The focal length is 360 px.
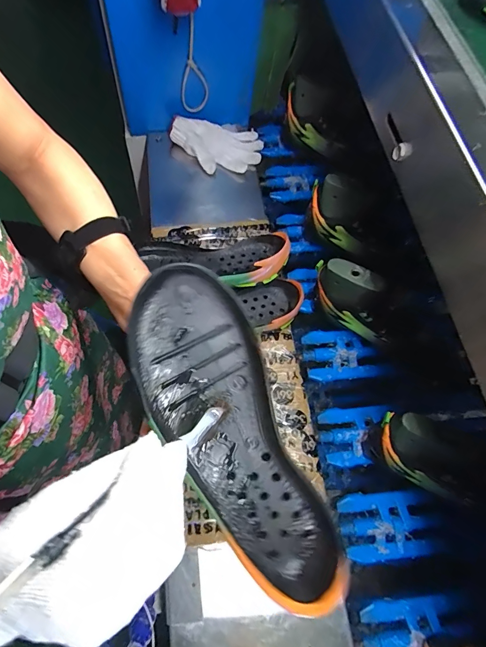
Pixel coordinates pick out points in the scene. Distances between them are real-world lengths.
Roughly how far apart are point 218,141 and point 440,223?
19.51 inches

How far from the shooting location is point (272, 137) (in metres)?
0.931

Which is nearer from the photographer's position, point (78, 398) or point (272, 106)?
point (78, 398)

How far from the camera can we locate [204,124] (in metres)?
0.833

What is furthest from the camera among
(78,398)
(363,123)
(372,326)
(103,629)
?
(363,123)

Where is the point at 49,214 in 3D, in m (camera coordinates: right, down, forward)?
(-0.204, -0.113, 0.363)

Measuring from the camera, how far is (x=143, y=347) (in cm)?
28.1

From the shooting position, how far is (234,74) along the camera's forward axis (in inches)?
30.84

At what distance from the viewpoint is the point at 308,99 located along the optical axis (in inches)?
32.36

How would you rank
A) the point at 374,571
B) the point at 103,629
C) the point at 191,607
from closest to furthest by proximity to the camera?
the point at 103,629 → the point at 191,607 → the point at 374,571

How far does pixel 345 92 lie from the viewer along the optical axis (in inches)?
29.78

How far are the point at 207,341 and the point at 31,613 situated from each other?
201 millimetres

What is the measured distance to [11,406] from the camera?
308mm

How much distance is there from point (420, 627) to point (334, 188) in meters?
0.696

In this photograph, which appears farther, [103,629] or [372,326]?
[372,326]

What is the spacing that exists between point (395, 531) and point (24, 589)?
56.5cm

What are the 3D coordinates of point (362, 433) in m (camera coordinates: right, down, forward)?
(0.190, 0.184, 0.624)

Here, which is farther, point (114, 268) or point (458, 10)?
point (458, 10)

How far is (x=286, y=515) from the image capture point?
311mm

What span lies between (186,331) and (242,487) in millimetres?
138

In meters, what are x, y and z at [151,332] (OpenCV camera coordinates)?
(-0.075, 0.008, 0.283)

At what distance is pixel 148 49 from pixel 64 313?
0.642 metres

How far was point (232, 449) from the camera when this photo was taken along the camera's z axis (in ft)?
0.986
